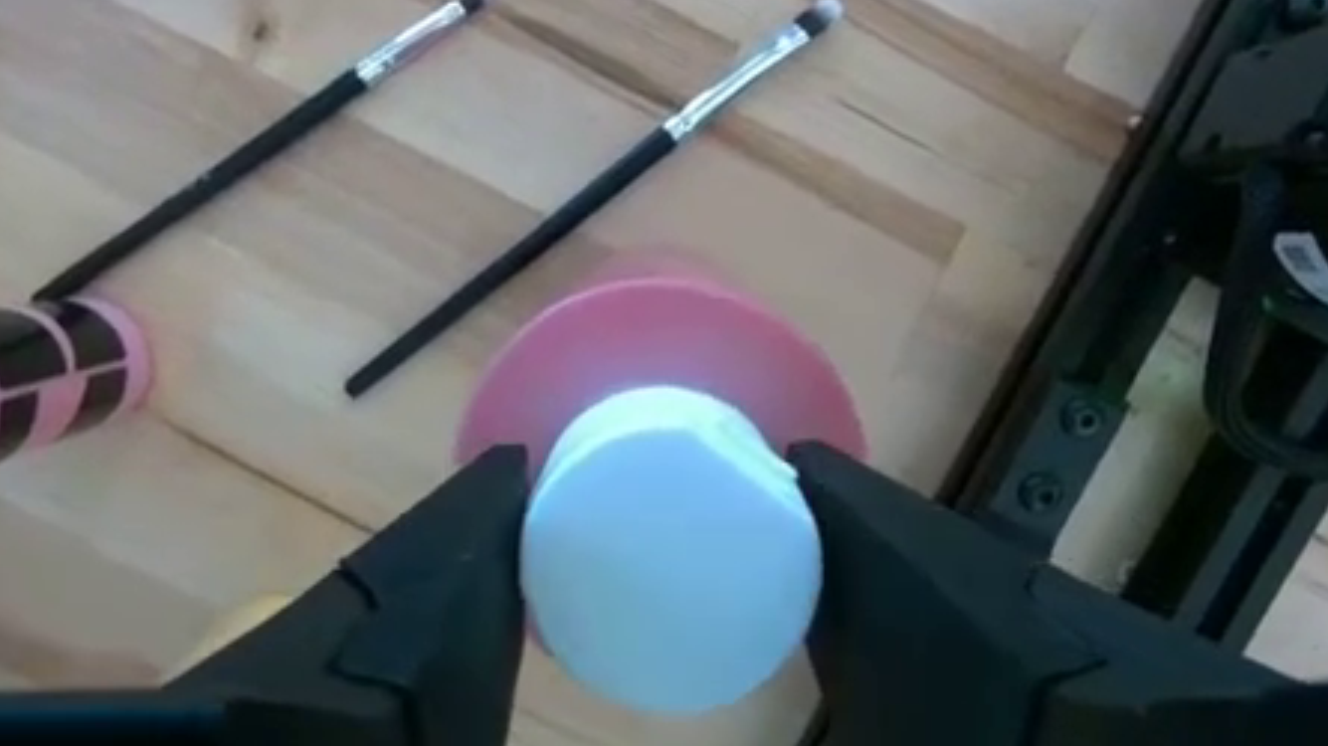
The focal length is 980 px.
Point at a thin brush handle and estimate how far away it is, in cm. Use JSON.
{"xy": [661, 141], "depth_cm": 23.9}
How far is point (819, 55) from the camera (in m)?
0.238
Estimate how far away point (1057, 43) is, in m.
0.235
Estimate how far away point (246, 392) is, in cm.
25.3
